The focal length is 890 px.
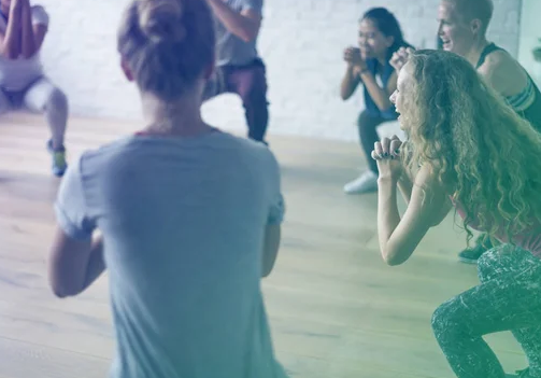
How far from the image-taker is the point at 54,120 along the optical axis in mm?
4279

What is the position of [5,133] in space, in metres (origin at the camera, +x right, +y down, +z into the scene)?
(-1.54, -0.33, 5.15)

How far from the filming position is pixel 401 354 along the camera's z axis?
256cm

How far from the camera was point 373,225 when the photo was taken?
12.1 feet

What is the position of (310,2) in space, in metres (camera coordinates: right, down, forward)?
(0.22, -1.05, 5.01)

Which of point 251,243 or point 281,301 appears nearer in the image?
point 251,243

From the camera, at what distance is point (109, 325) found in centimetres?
275

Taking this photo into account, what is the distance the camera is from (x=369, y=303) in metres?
2.92

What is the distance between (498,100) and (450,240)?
1675 mm

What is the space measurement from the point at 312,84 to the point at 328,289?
90.0 inches

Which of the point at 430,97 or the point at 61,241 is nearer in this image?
the point at 61,241

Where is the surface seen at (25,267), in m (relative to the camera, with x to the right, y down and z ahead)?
(-0.89, 0.29, 3.20)

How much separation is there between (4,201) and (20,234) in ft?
1.46

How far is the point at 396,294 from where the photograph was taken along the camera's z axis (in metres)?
2.98

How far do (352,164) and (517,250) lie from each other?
8.51 ft

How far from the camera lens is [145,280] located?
114 centimetres

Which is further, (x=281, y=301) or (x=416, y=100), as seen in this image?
(x=281, y=301)

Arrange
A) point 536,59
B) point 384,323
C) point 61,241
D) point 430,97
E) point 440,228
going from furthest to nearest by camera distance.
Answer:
point 536,59 > point 440,228 > point 384,323 > point 430,97 > point 61,241

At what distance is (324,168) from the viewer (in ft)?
15.0

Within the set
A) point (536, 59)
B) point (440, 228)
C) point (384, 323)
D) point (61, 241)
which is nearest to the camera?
point (61, 241)

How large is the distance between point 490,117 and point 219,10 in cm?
232

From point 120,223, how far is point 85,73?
470 centimetres

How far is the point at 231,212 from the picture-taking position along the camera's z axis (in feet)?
3.78
